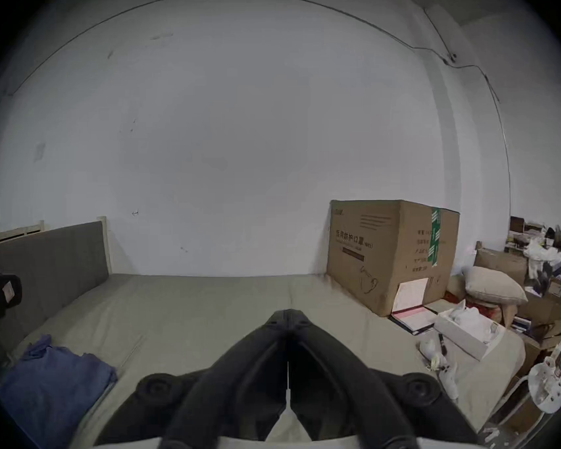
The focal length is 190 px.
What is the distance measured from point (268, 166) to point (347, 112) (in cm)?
69.9

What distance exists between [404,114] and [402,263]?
4.503 ft

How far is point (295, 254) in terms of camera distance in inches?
45.84

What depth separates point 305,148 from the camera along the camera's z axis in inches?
43.36

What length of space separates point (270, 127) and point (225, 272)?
0.917 metres

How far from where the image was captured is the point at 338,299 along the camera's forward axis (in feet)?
2.704

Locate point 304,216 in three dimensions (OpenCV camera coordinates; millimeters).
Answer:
(151, -51, 1152)

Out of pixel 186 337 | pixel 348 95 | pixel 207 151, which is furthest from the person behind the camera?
pixel 348 95

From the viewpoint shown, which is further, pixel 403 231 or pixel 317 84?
pixel 317 84

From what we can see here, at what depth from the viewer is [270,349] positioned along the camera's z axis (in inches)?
2.72

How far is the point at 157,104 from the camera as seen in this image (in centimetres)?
87.7

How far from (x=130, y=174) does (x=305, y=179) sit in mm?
1109

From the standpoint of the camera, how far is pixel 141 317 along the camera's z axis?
537 millimetres

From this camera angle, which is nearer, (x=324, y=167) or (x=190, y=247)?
(x=190, y=247)

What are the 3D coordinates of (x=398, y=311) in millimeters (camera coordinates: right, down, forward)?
(514, 376, 649)

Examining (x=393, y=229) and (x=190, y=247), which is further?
(x=190, y=247)

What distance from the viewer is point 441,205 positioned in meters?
1.429

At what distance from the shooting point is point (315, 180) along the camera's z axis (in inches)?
44.80

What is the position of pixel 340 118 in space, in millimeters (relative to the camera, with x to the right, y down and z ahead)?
(399, -730, 1112)

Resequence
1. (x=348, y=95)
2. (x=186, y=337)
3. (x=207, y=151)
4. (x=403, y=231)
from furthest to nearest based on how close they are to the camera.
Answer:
1. (x=348, y=95)
2. (x=207, y=151)
3. (x=403, y=231)
4. (x=186, y=337)

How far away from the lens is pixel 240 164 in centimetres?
104.0

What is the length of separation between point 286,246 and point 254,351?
108.5 cm

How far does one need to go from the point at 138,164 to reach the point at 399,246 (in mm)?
1439
